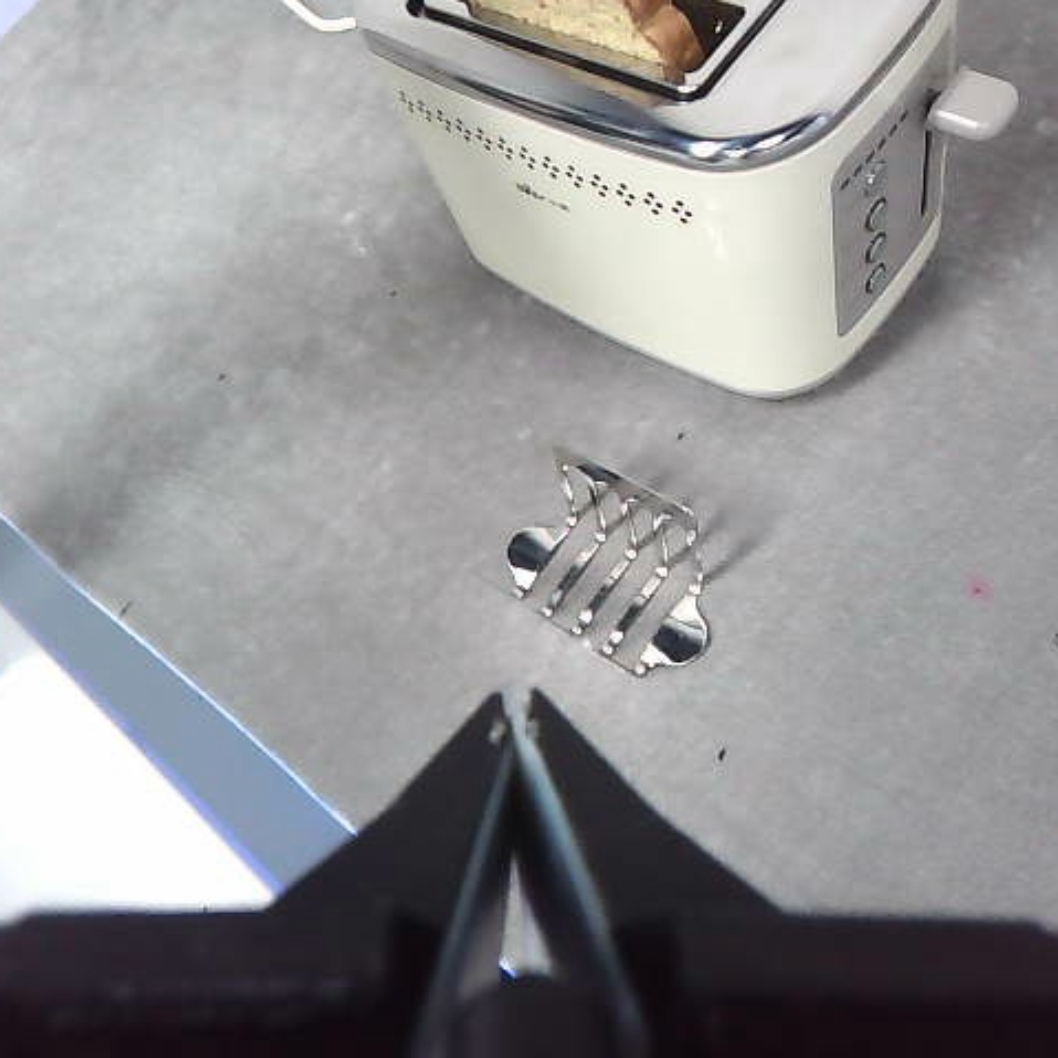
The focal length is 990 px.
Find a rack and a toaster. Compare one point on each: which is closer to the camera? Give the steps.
Rack: pixel (615, 577), depth ≈ 48.9 cm
Toaster: pixel (676, 153), depth ≈ 36.2 cm
Comparison: 36.2 < 48.9
Answer: toaster
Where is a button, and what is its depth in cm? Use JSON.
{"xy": [875, 215], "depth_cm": 40.8}
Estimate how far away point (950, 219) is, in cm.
51.9
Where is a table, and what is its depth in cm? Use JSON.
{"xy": [191, 396], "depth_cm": 62.7}
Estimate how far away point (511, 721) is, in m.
0.12
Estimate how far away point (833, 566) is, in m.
0.46
